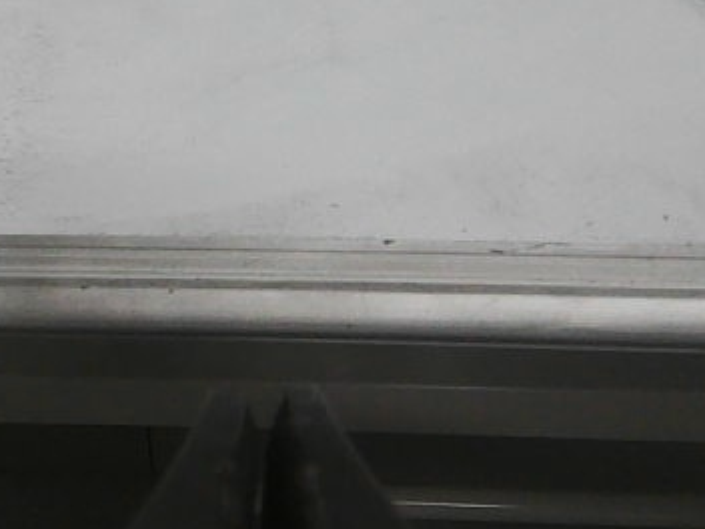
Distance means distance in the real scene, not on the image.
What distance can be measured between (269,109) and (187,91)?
1.9 centimetres

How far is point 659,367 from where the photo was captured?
0.217 m

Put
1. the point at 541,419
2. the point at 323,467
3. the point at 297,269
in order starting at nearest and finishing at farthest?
1. the point at 323,467
2. the point at 297,269
3. the point at 541,419

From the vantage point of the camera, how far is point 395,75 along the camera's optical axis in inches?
8.41

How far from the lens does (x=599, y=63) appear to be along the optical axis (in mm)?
215

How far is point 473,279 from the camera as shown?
211mm

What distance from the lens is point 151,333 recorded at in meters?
0.208

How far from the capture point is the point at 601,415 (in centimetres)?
23.3

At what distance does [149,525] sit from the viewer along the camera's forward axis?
0.269 feet

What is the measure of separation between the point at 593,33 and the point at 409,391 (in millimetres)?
87

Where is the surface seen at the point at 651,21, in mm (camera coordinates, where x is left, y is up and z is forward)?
(-64, 52, 215)

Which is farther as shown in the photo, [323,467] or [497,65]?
[497,65]

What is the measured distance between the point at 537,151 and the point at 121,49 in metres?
0.093

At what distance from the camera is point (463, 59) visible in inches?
8.43

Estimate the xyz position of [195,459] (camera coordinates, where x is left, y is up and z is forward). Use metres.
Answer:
(0.015, -0.018, 0.093)

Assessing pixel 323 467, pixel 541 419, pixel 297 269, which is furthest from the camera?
pixel 541 419

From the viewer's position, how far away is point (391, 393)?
0.732ft

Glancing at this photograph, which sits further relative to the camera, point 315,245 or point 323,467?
point 315,245

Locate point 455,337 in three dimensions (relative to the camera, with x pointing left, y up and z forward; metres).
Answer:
(-0.021, -0.015, 0.211)

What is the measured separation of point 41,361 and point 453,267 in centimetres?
9.1

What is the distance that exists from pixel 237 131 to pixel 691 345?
10.4cm

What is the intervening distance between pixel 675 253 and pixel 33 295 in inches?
5.35

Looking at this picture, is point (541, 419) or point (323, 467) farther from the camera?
point (541, 419)
